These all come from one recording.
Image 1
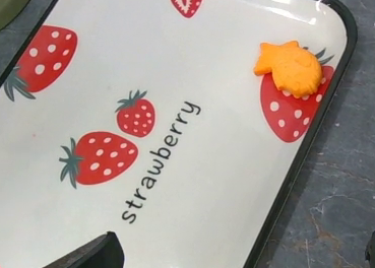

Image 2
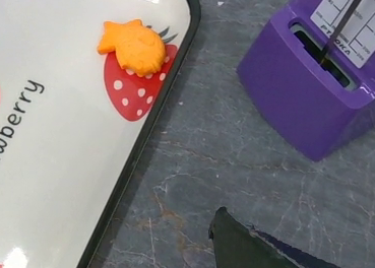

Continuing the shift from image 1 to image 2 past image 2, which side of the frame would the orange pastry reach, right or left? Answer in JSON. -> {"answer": "left"}
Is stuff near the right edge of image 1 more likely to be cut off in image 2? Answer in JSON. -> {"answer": "no"}
